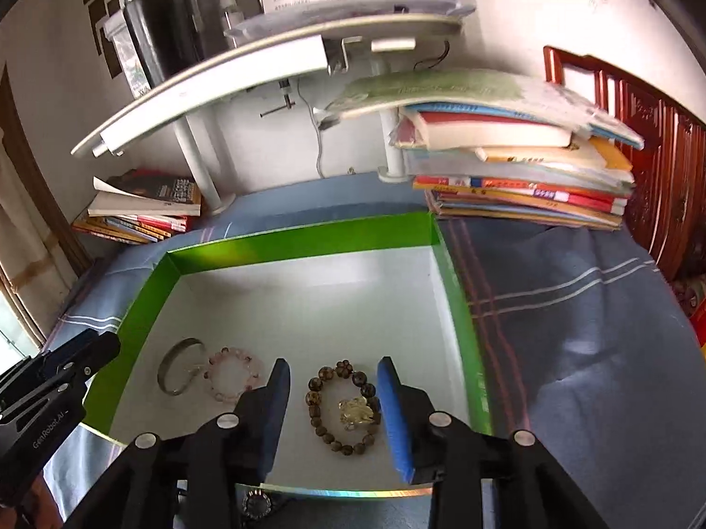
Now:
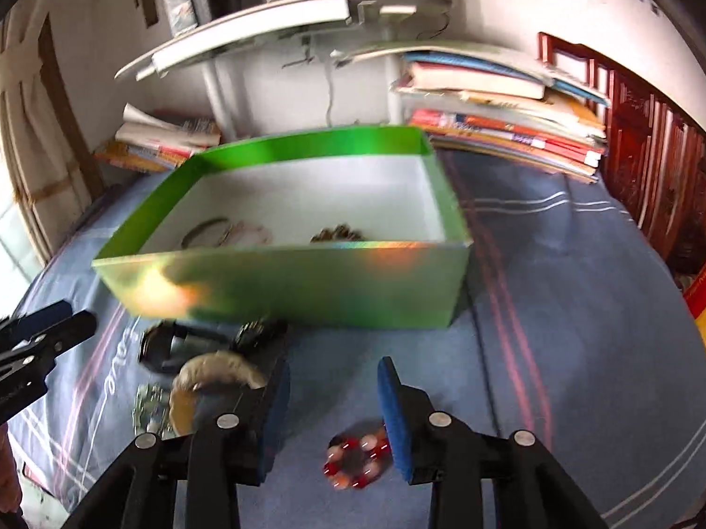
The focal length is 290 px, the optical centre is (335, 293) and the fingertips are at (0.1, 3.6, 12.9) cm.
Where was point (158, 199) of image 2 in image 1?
[138, 312]
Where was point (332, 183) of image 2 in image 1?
[330, 283]
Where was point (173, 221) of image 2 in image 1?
[155, 336]
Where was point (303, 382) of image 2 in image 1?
out of view
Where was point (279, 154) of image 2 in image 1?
[264, 253]
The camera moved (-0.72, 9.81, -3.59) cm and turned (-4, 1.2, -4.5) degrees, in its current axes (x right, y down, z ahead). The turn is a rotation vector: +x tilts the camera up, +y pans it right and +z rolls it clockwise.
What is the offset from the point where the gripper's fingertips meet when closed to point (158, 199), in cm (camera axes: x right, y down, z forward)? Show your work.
Match in image 1: (138, 312)
Lens distortion: too large to triangulate
Depth ~ 25.4 cm
Right of the camera ~ -18.8 cm
Down from the camera ~ -10.0 cm
Offset = (right, down, depth) - fingertips = (-18.8, -10.0, 25.4) - (0.1, 3.6, 12.9) = (-18.9, -13.6, 12.5) cm
Would closing now pinch that exact spot? no
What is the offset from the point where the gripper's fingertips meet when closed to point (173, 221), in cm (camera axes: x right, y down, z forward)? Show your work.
Match in image 1: (155, 336)
Lens distortion: too large to triangulate
Depth ~ 28.0 cm
Right of the camera ~ -18.0 cm
Down from the camera ~ -8.1 cm
Offset = (right, down, depth) - fingertips = (-18.0, -8.1, 28.0) - (0.1, 3.6, 12.9) = (-18.1, -11.7, 15.1) cm
Would closing now pinch that exact spot? no
